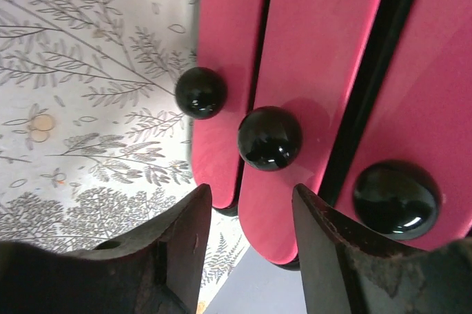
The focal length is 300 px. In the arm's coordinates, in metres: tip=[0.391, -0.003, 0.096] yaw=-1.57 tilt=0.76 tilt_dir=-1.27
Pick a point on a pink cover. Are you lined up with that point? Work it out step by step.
Pink cover: at (455, 120)
Spot straight below the gripper: (159, 117)
Gap right in the image ~ 0.037 m
Gap up in the image ~ 0.053 m
Image right, in the arm's axes = (cos(yaw), sin(yaw)) = (cos(-1.57), sin(-1.57)) = (0.001, -1.000)
Image up, in the arm's axes = (-sin(yaw), cos(yaw)) = (1.000, 0.001)
Move = gap right * image right + gap up * image up = 0.037 * (0.001, -1.000) + 0.053 * (1.000, 0.001) = (0.053, -0.037) m
Goal = tip + move = (0.391, -0.003) + (0.053, -0.037) = (0.444, -0.040) m
Distance to move = sqrt(0.053**2 + (-0.037)**2) = 0.065 m
Lined up (within 0.02 m)? 0.065 >= 0.02, so no
